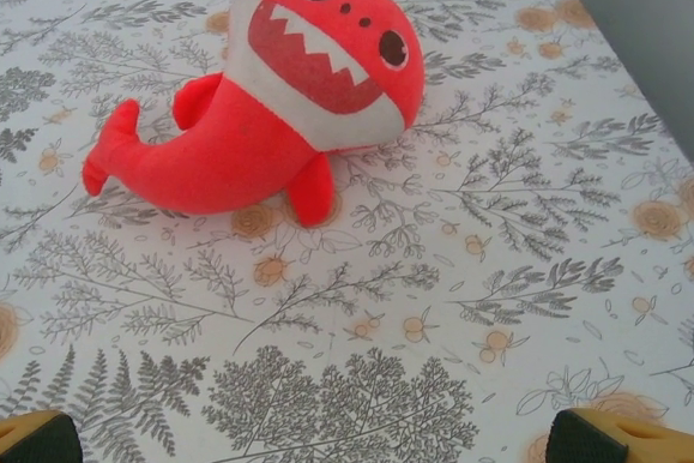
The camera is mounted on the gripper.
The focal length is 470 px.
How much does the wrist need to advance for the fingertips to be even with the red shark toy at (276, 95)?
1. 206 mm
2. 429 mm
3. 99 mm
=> 1. 206 mm
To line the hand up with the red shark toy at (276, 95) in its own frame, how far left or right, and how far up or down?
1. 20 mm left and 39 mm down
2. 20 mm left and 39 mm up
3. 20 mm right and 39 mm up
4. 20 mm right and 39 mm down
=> 2. 20 mm left and 39 mm up
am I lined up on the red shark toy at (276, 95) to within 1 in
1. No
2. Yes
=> 1. No
